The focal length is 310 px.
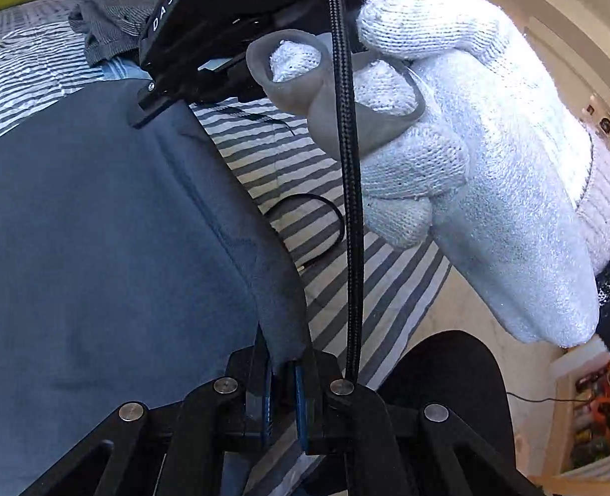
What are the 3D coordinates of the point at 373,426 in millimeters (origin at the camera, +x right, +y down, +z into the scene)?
(16, 39, 60)

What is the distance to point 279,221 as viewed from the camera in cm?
29.2

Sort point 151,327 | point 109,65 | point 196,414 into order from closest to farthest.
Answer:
point 196,414 → point 151,327 → point 109,65

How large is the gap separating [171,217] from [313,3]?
139mm

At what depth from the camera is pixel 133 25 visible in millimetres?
263

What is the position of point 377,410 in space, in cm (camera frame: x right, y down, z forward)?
(1.8, 3.9, 6.6)

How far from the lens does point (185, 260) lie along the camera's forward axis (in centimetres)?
16.3

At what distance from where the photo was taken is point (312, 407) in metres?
0.071

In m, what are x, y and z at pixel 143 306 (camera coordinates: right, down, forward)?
(-0.083, 0.030, 0.144)

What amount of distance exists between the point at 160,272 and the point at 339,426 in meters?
0.127

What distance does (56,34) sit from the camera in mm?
357

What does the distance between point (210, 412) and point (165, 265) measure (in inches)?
4.46

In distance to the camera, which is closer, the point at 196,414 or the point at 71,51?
the point at 196,414

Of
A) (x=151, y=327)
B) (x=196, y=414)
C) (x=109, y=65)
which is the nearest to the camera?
(x=196, y=414)

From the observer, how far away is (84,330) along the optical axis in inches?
4.87

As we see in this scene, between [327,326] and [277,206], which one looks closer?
[327,326]

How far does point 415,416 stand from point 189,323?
0.395ft

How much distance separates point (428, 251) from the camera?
361mm

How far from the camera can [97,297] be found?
13.5 centimetres

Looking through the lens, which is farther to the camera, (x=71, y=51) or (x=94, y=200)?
(x=71, y=51)

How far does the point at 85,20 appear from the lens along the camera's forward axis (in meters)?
0.260

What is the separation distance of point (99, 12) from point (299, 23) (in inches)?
15.96

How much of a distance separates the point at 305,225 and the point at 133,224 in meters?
0.174
